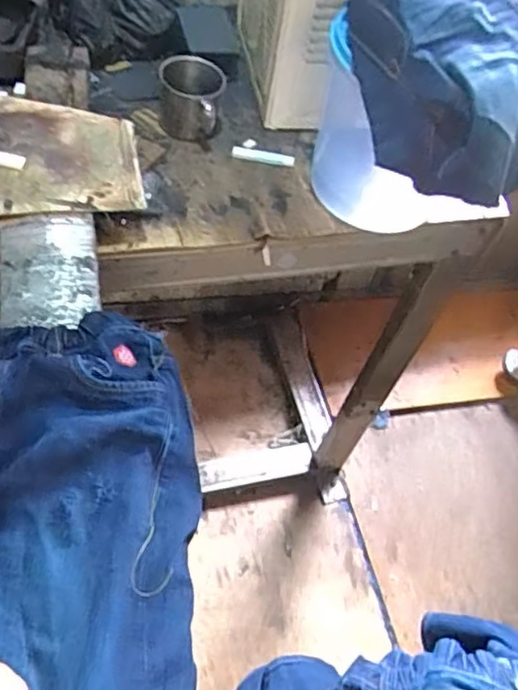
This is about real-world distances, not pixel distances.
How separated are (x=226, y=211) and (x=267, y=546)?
2.938 feet

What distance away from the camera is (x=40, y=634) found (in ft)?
1.449

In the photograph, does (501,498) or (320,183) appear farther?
(501,498)

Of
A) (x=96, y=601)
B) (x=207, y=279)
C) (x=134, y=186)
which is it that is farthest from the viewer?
(x=207, y=279)

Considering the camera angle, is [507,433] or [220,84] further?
[507,433]

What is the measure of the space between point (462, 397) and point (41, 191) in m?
1.370

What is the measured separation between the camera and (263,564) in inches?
55.86

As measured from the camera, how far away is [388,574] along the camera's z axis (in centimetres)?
147.3

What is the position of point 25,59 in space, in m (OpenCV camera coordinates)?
(-0.310, -0.377, 0.848)

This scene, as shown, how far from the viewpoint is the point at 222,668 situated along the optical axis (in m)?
1.295

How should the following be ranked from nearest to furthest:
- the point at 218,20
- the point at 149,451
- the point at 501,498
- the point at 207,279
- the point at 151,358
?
1. the point at 149,451
2. the point at 151,358
3. the point at 207,279
4. the point at 218,20
5. the point at 501,498

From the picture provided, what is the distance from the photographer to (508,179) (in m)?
0.665

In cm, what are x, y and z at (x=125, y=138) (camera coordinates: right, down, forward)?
(-15.7, -24.2, 75.2)

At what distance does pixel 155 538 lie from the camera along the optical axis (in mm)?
495

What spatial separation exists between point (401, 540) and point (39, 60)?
1255 millimetres

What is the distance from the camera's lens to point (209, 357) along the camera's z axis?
1.643 meters

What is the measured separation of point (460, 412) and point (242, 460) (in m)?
0.633

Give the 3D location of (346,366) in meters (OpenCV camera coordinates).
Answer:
(0.242, 0.062, 1.780)

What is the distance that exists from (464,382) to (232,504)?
75.0 centimetres

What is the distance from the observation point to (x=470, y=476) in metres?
1.648

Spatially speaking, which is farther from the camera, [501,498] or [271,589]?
[501,498]

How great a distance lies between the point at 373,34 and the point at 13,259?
0.427 meters

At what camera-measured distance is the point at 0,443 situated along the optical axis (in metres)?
0.501
